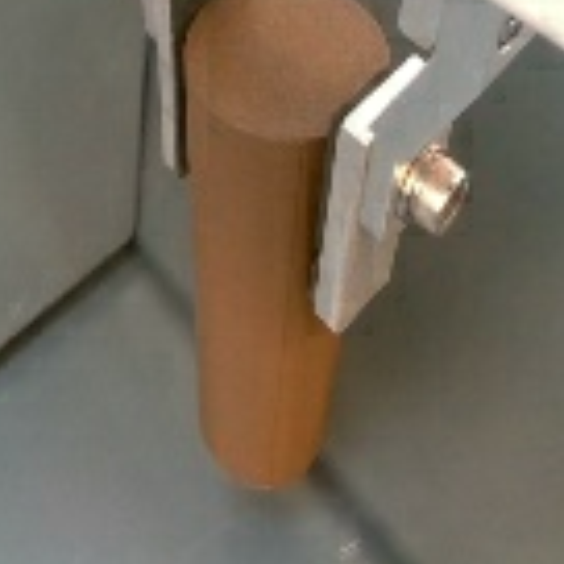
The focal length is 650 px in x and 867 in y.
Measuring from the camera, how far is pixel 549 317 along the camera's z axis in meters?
0.19

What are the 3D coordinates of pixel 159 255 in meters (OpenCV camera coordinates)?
(-0.052, -0.008, 0.274)

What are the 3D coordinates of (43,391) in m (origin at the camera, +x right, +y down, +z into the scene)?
(-0.094, 0.032, 0.247)

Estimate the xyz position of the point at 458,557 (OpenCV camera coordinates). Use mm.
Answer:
(53, 63, 198)

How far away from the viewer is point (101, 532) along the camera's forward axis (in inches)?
8.57

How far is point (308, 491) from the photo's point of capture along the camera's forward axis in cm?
22.8

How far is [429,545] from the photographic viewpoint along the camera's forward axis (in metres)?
0.20

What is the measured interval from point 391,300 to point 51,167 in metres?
0.14

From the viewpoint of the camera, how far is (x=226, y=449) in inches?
7.51

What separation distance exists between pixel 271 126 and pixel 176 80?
0.03 metres

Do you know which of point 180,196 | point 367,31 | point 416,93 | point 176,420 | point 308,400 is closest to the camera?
point 416,93

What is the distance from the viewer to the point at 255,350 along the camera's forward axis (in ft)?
0.53

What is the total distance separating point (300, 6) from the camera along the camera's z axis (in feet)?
0.48

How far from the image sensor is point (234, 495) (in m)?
0.23

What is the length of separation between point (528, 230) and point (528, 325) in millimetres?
21

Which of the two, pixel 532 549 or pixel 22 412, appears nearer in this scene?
pixel 532 549

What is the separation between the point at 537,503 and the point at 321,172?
0.11 meters

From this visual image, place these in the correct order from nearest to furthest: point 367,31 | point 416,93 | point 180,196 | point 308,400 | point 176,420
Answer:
point 416,93 → point 367,31 → point 308,400 → point 176,420 → point 180,196

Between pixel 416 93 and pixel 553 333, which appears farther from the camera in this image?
pixel 553 333

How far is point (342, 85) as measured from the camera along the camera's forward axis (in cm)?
13.4

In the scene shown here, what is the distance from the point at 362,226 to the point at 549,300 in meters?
0.09

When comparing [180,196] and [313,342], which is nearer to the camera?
[313,342]

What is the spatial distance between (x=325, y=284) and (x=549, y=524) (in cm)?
9.7
